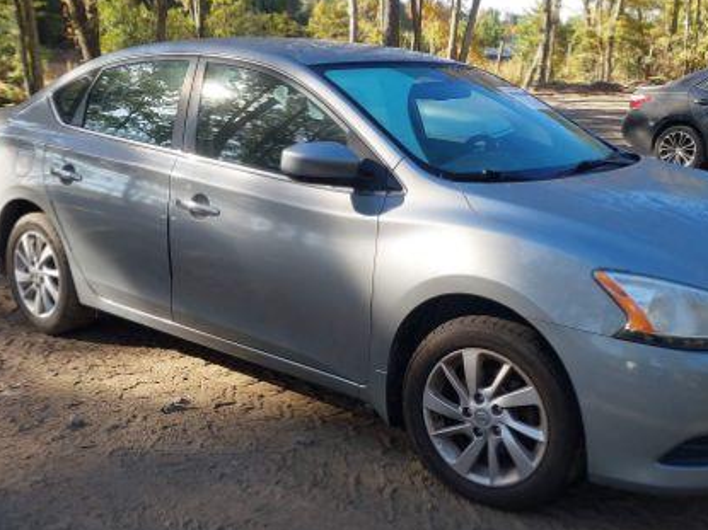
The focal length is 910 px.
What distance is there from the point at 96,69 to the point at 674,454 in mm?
3537

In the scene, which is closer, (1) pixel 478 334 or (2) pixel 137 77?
(1) pixel 478 334

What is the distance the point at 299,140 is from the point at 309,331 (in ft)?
2.63

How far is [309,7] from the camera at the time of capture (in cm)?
7740

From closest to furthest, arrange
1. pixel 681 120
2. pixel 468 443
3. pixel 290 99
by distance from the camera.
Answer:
1. pixel 468 443
2. pixel 290 99
3. pixel 681 120

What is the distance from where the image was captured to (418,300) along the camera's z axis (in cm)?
330

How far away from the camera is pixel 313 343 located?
369cm

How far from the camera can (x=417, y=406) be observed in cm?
338

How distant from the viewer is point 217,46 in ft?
14.3

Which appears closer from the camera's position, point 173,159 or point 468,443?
point 468,443

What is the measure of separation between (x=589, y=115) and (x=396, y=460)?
18.2m

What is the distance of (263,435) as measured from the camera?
12.7ft

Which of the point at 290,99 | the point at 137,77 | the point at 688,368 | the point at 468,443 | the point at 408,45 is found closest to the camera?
the point at 688,368

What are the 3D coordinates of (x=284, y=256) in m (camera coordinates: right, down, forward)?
(-0.28, -0.04, 3.70)

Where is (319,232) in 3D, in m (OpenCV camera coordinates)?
(-0.13, -0.13, 3.59)

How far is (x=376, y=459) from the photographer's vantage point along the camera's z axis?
3.66 meters

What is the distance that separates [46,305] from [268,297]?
1782 mm

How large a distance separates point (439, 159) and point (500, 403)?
3.40 ft

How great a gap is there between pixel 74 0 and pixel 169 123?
12742 millimetres

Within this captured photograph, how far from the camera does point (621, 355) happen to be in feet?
9.32

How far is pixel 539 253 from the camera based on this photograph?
120 inches

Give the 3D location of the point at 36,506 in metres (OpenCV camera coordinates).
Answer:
(-1.11, 0.85, 3.32)

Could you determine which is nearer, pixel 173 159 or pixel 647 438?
pixel 647 438
